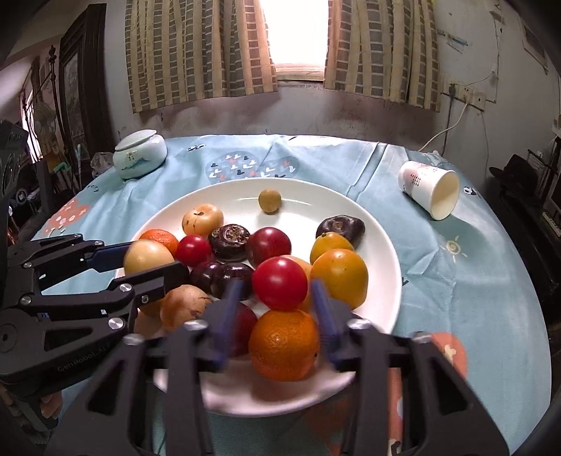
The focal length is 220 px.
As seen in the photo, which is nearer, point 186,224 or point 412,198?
point 186,224

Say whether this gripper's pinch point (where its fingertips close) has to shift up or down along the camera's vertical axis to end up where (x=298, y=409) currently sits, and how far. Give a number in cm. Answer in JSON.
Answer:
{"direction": "down", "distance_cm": 5.9}

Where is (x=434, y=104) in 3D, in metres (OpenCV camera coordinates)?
(0.588, -0.470, 0.545)

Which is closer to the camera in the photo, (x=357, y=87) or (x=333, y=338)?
(x=333, y=338)

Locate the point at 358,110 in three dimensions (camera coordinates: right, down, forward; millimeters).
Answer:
(342, -507, 773)

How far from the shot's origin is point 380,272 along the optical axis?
0.17 m

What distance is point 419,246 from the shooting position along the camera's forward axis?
0.20 meters

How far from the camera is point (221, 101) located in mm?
897

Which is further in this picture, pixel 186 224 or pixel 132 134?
pixel 132 134

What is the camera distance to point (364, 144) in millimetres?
411

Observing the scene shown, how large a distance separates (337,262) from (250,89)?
2.837ft

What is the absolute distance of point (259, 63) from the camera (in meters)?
0.69

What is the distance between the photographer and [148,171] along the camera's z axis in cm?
40.3

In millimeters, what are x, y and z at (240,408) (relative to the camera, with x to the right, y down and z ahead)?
(-20, 97, 85)

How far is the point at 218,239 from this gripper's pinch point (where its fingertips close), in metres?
0.09

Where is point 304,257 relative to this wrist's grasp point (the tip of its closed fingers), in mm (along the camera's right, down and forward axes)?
(25, -10, 76)

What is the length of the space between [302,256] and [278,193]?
0.09 m

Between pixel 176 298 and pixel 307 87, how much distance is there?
0.93 meters

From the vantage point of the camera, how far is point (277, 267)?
0.11m

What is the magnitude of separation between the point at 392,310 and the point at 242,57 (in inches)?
36.36

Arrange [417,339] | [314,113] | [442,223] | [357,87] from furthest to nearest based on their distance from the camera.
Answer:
[314,113] → [357,87] → [442,223] → [417,339]

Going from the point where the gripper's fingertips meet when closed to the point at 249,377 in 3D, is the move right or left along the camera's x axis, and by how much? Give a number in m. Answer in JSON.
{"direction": "left", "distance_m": 0.020}

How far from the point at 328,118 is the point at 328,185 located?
695mm

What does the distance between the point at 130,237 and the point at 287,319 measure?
23.8cm

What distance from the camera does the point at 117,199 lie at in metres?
0.33

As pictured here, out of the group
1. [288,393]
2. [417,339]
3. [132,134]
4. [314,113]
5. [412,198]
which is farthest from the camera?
[314,113]

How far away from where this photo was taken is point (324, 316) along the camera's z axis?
84 mm
